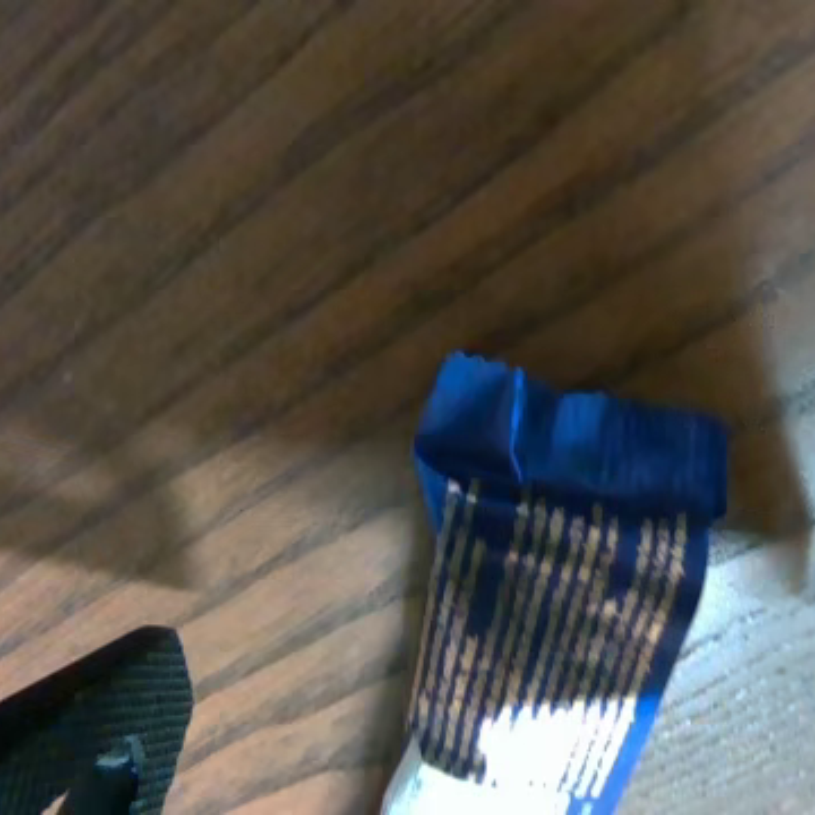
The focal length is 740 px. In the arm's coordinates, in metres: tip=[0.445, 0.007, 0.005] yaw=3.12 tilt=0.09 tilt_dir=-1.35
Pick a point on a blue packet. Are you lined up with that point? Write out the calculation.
Blue packet: at (571, 478)
Spot straight below the gripper: (506, 668)
Gap right in the image ≈ 0.007 m
Gap up in the image ≈ 0.027 m
Image right, in the arm's axes = (cos(yaw), sin(yaw)) = (cos(3.12), sin(3.12)) = (-1.000, 0.022)
Image up, in the arm's axes = (-sin(yaw), cos(yaw)) = (-0.022, -1.000)
Move = gap right * image right + gap up * image up = 0.007 * (-1.000, 0.022) + 0.027 * (-0.022, -1.000) = (-0.008, -0.027) m
Goal = tip + move = (0.445, 0.007) + (-0.008, -0.027) = (0.437, -0.020) m
Length of the move = sqrt((-0.008)^2 + (-0.027)^2) = 0.028 m
Lined up (within 0.02 m)? 0.028 >= 0.02, so no
